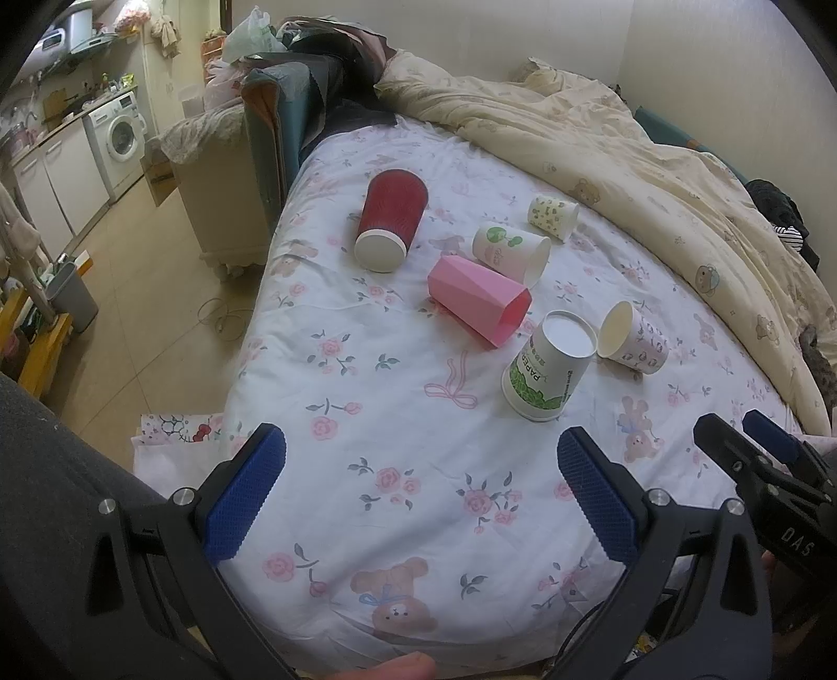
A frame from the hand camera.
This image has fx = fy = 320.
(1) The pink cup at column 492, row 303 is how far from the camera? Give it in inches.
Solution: 11.1 inches.
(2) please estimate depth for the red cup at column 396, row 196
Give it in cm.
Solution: 36.9 centimetres.
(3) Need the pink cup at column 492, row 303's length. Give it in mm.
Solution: 107 millimetres.
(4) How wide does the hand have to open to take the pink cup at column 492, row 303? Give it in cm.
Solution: 5.7 centimetres.
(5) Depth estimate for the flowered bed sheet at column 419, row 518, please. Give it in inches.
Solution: 8.0 inches.
